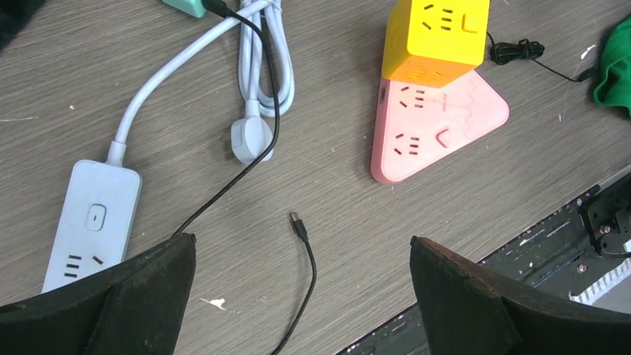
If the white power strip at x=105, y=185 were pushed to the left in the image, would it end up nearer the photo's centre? no
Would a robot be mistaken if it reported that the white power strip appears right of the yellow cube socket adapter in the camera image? yes
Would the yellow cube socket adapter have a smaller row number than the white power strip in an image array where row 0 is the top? yes
